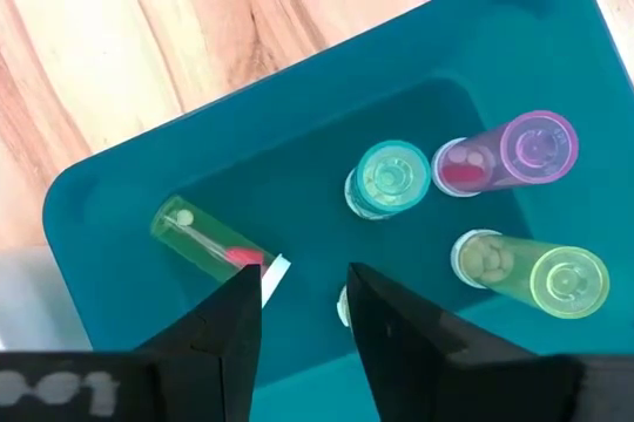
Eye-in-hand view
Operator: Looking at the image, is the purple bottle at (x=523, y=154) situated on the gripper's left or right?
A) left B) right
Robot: B)
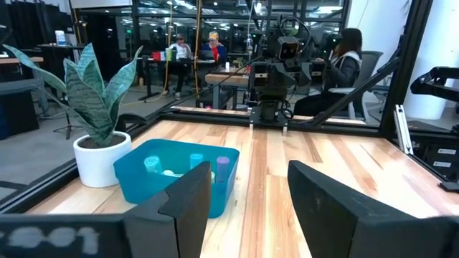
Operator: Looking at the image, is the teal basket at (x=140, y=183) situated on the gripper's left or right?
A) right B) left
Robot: B)
